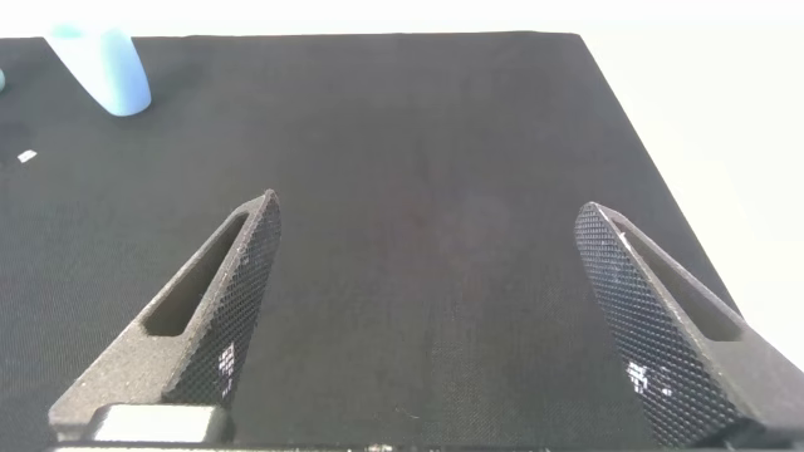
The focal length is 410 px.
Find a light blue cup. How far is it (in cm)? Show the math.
Location: (106, 69)
Edges: (80, 82), (131, 41)
Size in pixels = sqrt((131 - 80)^2 + (82 - 41)^2) = 65 px
Physical size: about 7.5 cm
Distance from the camera = focal length * physical size / size in pixels = 410 * 7.5 / 65 = 47.3 cm
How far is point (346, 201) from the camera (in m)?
0.396
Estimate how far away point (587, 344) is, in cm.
30.0
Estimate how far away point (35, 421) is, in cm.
26.9
